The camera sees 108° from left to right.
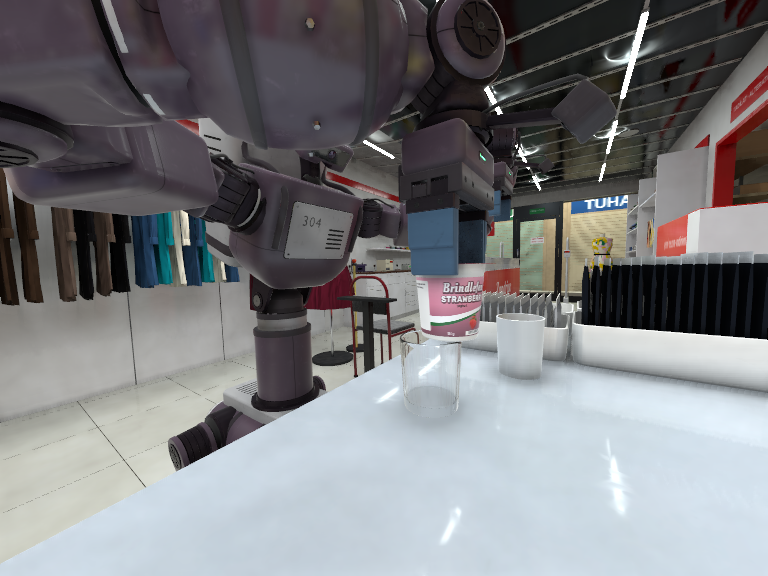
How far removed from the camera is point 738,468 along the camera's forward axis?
24.8 cm

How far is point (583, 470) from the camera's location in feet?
0.820

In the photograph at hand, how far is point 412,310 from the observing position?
5549mm

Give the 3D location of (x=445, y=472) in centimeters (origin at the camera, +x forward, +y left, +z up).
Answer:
(25.2, -5.5, -16.6)

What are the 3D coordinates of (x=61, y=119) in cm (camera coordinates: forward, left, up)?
(19.0, 21.8, 11.4)

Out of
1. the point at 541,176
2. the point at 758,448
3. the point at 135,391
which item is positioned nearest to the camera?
the point at 758,448

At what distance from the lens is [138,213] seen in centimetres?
41.4

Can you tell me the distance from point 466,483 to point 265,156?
0.777 meters

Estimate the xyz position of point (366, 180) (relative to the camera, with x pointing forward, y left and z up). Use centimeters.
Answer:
(508.5, 31.7, 195.0)

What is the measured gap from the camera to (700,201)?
10.161 feet

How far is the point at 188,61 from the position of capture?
161mm

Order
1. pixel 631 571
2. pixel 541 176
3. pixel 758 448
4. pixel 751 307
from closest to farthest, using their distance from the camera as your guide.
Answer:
pixel 631 571, pixel 758 448, pixel 751 307, pixel 541 176

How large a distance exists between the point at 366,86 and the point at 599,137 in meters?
5.171

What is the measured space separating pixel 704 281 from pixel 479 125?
46.5cm

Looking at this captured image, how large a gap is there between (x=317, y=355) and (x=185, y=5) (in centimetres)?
312.7

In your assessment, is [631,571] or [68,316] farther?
[68,316]

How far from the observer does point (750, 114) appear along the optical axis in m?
2.271

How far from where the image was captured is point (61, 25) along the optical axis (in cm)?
14.0

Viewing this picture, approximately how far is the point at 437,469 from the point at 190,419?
7.252 ft

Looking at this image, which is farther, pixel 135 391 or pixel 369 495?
pixel 135 391

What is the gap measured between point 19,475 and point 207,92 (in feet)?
7.640

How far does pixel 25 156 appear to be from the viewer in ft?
0.642

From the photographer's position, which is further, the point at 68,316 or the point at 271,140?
the point at 68,316
